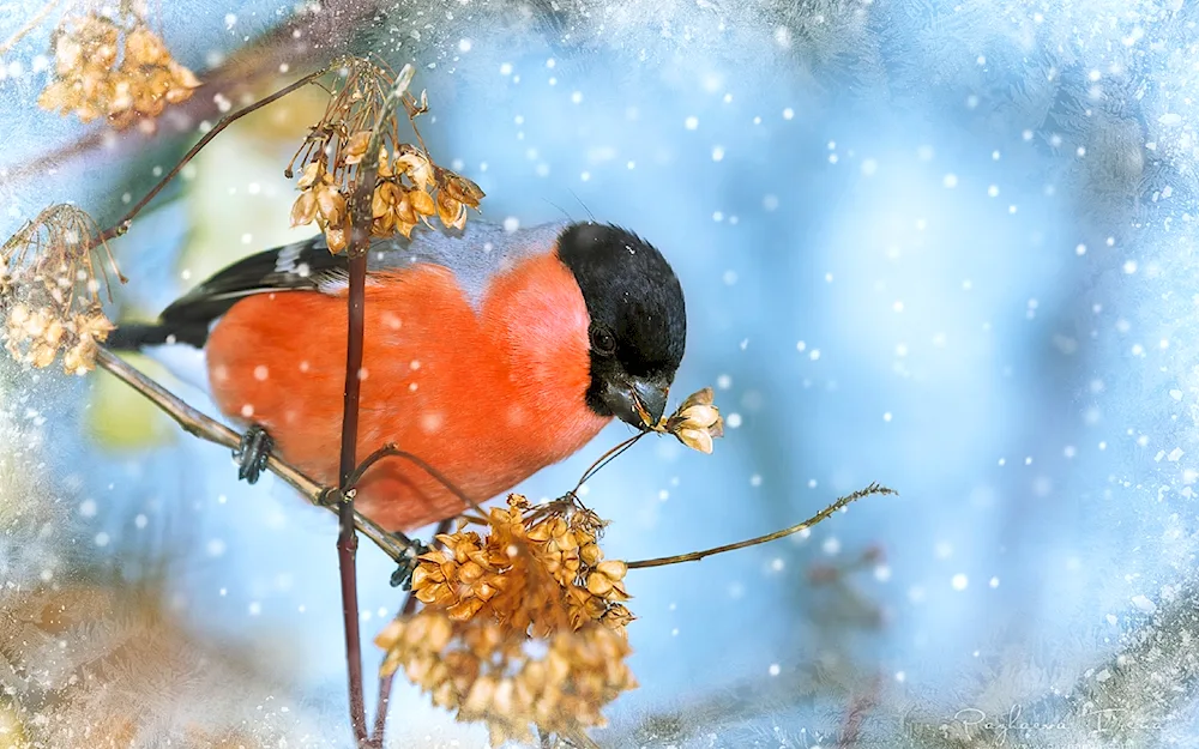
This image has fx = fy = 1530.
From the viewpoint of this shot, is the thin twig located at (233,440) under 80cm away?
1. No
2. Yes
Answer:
2
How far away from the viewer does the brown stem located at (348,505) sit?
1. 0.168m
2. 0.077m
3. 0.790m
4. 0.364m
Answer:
4
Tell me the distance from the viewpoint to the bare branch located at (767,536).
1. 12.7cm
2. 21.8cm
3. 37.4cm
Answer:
3
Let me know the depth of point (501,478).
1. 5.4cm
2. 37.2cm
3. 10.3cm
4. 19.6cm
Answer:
2
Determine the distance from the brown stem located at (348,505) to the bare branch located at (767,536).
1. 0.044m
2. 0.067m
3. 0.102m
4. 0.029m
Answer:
3
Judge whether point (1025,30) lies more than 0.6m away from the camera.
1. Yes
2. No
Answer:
2
